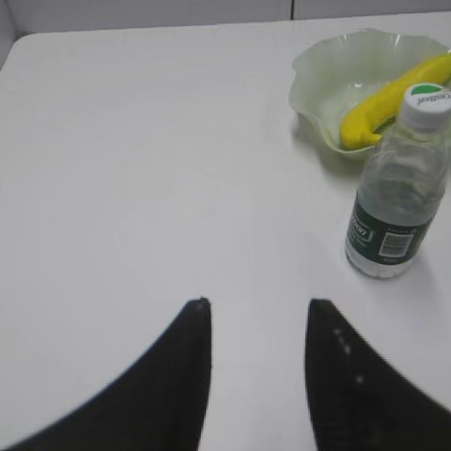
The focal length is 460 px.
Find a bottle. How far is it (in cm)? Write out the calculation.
Location: (402, 183)
Edges: (365, 165), (442, 195)
Span in the image = √((442 − 365)² + (195 − 165)²) = 83 px
Physical span ≈ 5.5 cm
Distance from the camera = focal length × physical span ÷ span in the image = 460 × 5.5 ÷ 83 = 30.5 cm
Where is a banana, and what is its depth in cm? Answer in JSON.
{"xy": [371, 113], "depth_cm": 47.5}
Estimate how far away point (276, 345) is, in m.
0.357
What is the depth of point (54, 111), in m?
0.544
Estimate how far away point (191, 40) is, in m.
0.635
